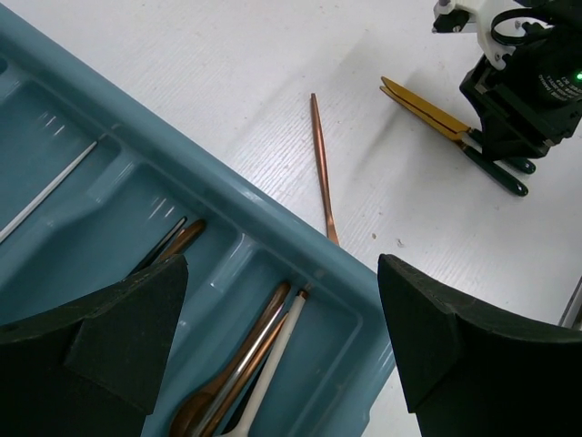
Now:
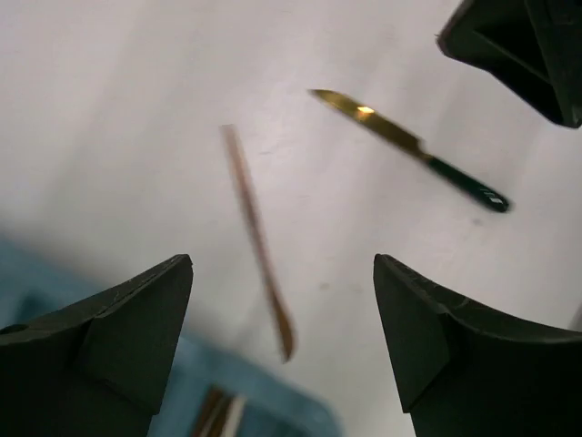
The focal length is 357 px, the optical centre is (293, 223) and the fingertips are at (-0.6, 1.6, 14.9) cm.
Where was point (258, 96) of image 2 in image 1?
[337, 78]
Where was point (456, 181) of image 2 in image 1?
[487, 169]
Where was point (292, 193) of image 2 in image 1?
[355, 156]
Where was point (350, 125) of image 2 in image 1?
[407, 114]
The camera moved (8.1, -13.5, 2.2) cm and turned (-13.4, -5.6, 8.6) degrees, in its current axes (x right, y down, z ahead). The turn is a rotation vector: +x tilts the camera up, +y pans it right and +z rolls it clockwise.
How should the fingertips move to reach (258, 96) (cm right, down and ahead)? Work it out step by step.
Match in image 1: (337, 78)
Lens distortion: small
Corrected for the turn = (337, 78) rotated by (13.4, 5.6, -8.6) degrees = (349, -44)
Parallax in y = -44 - 96 = -140 px
Pixels from centre = -44 - 223 = -267 px
Depth = (focal length * move down - pixels from centre * move ahead) / parallax = (357 * (-13.5) - (-267) * 2.2) / (-140) = (-4819.5 - (-587.4)) / (-140) = -4232.1 / (-140) = 30.2 cm
Right of the camera = (x - centre x) * depth / focal length = (258 - 293) * 30.2 / 357 = -3.0 cm
Down from the camera = (y - centre y) * depth / focal length = (96 - 223) * 30.2 / 357 = -10.7 cm
From the fingertips = (right, down, depth) - fingertips = (-3.0, -10.7, 30.2) - (-0.6, 1.6, 14.9) = (-2.4, -12.3, 15.3) cm
Between the fingers? no
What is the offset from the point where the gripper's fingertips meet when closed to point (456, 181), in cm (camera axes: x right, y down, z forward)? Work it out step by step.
Match in image 1: (487, 169)
Lens distortion: small
Corrected for the turn = (487, 169) rotated by (13.4, 5.6, -8.6) degrees = (534, 36)
Parallax in y = 36 - 181 = -145 px
Pixels from centre = 36 - 223 = -187 px
Depth = (focal length * move down - pixels from centre * move ahead) / parallax = (357 * (-13.5) - (-187) * 2.2) / (-145) = (-4819.5 - (-411.4)) / (-145) = -4408.1 / (-145) = 30.4 cm
Right of the camera = (x - centre x) * depth / focal length = (456 - 293) * 30.4 / 357 = 13.9 cm
Down from the camera = (y - centre y) * depth / focal length = (181 - 223) * 30.4 / 357 = -3.6 cm
From the fingertips = (right, down, depth) - fingertips = (13.9, -3.6, 30.4) - (-0.6, 1.6, 14.9) = (14.5, -5.2, 15.5) cm
Between the fingers? no
